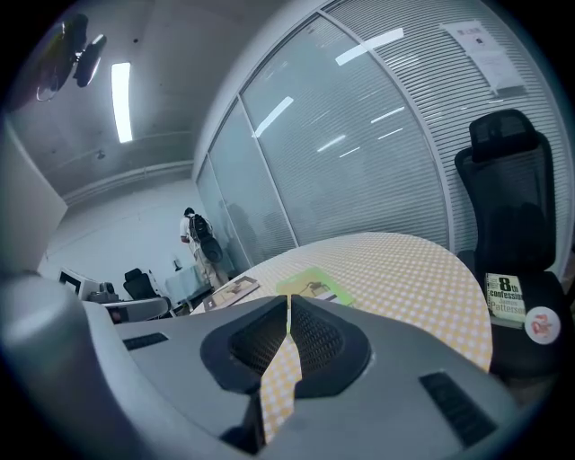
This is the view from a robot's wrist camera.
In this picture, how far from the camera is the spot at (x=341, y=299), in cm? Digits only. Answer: 26.9
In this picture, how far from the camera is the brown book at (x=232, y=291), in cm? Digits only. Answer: 52.5
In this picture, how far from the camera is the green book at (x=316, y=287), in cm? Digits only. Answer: 34.9
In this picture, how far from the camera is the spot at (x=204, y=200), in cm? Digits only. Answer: 251.5
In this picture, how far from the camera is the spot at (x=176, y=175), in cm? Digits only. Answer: 244.2
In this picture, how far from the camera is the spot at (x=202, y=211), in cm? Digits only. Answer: 272.9
